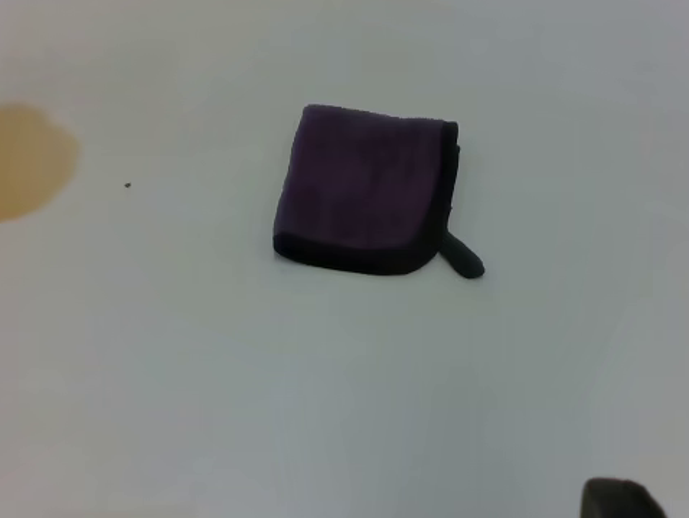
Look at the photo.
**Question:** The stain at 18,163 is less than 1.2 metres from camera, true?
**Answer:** Yes.

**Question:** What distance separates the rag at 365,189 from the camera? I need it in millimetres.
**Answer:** 582 millimetres.

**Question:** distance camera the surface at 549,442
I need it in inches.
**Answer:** 19.8 inches.

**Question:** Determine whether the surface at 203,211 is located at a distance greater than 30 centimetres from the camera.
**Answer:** Yes.

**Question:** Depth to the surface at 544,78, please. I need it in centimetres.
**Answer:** 67.6 centimetres.

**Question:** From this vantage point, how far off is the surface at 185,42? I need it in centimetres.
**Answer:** 67.0 centimetres.

